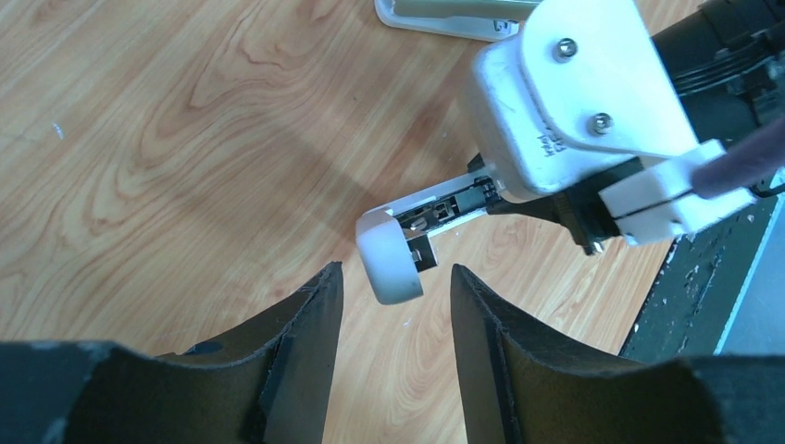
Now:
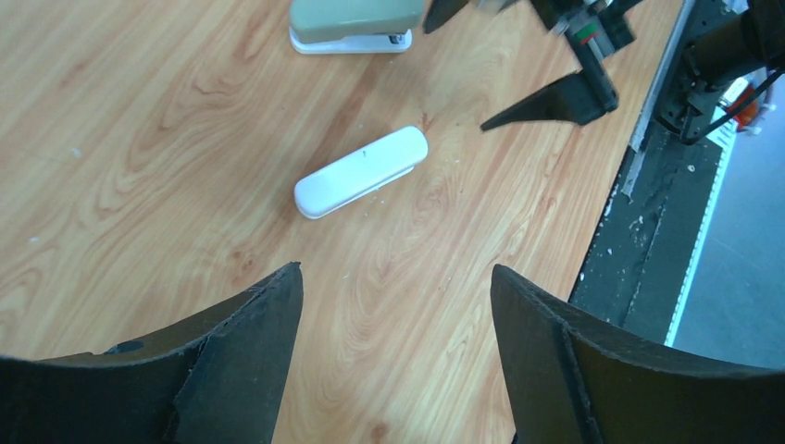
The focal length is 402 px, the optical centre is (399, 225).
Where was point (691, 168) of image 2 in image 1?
[750, 218]
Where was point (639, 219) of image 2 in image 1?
[695, 268]
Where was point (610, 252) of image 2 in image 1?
[665, 302]
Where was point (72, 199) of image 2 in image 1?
[51, 201]
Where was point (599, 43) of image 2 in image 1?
moved
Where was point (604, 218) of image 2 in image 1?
[665, 265]
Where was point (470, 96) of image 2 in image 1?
hidden
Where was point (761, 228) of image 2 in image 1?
out of view
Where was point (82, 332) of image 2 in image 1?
hidden
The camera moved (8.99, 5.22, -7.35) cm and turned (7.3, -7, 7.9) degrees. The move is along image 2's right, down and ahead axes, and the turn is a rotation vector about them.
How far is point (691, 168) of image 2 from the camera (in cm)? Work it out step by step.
In image 1: (750, 218)
Lens distortion: small
With the camera's turn undone = (750, 218) rotated by (-7.3, 7, -7.9) degrees = (845, 214)
Shift in x = 845 - 691 = 154 px
Pixels from centre = 845 - 399 = 446 px
Depth = (focal length × move right - pixels from centre × move ahead) / shift = (402 × 8.99 - 446 × (-7.35)) / 154 = (3613.98 - (-3278.1)) / 154 = 6892.08 / 154 = 44.8 cm
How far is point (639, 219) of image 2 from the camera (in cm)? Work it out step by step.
In image 1: (695, 268)
Lens distortion: small
With the camera's turn undone = (695, 268) rotated by (-7.3, 7, -7.9) degrees = (792, 278)
Shift in x = 792 - 639 = 153 px
Pixels from centre = 792 - 399 = 393 px
Depth = (focal length × move right - pixels from centre × move ahead) / shift = (402 × 8.99 - 393 × (-7.35)) / 153 = (3613.98 - (-2888.55)) / 153 = 6502.53 / 153 = 42.5 cm
